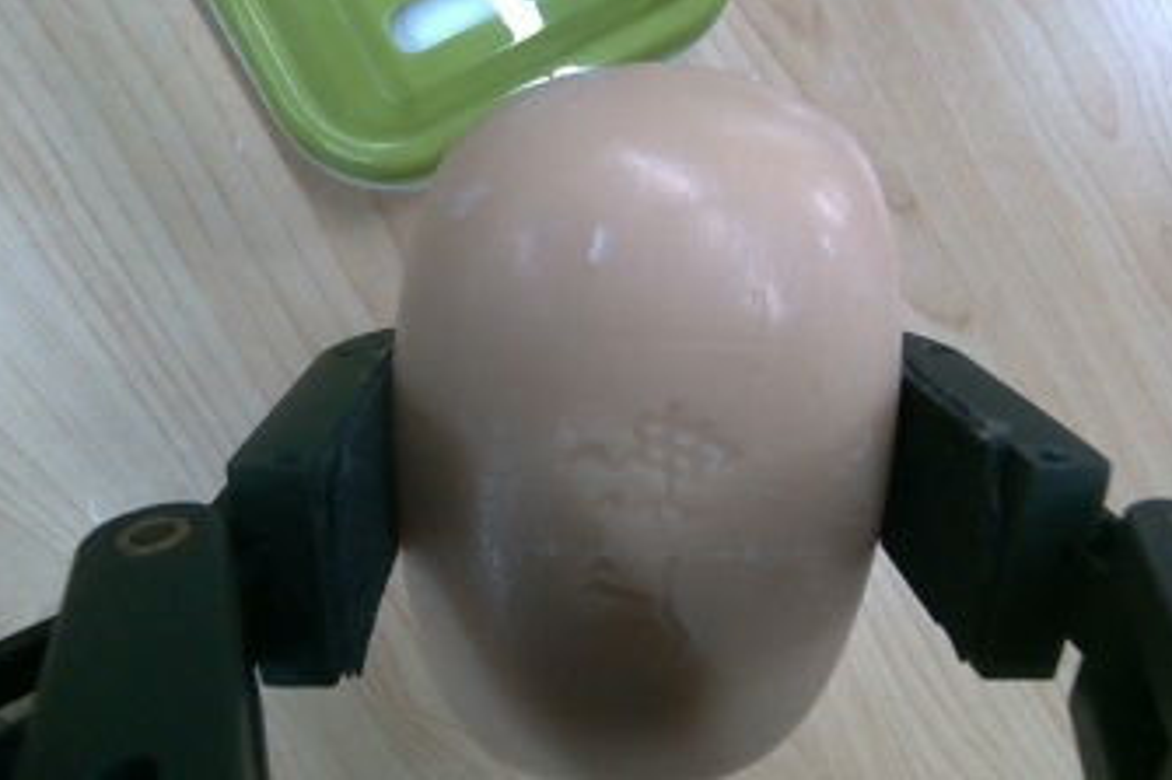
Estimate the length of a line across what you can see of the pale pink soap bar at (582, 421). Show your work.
Real size ≈ 5.5 cm
Edge pixels: (397, 421), (893, 421)
Size in the image = 893 - 397 = 496 px
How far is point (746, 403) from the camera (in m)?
0.075
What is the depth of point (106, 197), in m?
0.163
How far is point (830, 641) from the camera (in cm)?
8.7
